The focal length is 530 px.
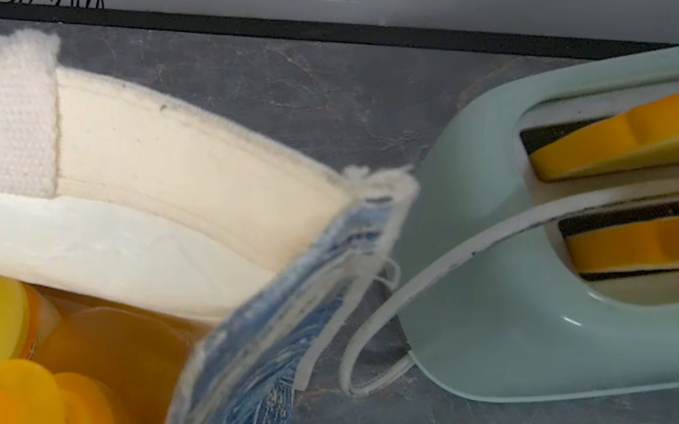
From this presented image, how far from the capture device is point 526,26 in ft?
1.733

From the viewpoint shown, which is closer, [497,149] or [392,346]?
[497,149]

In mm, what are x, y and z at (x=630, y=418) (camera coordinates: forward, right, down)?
(409, 164, 115)

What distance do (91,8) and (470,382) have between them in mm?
464

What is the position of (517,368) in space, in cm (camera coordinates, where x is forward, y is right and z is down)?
(30.7, 7.9, 7.0)

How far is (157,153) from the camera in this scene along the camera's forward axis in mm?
126

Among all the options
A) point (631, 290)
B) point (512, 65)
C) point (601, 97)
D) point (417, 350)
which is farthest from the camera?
point (512, 65)

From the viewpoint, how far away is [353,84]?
0.477 meters

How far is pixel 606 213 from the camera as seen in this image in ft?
0.880

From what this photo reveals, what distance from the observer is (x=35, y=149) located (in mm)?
124

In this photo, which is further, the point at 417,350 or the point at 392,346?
the point at 392,346

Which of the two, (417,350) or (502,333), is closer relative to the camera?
(502,333)

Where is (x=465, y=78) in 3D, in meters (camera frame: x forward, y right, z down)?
(0.490, 0.095, -0.105)

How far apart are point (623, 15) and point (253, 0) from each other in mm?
301

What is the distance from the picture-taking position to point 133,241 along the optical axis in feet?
0.459

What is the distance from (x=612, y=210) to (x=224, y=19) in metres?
0.375

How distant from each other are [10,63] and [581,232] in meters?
0.239

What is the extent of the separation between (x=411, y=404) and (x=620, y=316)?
169 mm

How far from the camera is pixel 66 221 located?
0.137 meters

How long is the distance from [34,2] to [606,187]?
529 millimetres

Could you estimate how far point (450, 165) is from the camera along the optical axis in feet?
0.948

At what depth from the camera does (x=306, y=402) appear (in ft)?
1.240

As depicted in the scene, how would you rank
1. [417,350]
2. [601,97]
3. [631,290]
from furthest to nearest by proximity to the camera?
[417,350] → [601,97] → [631,290]
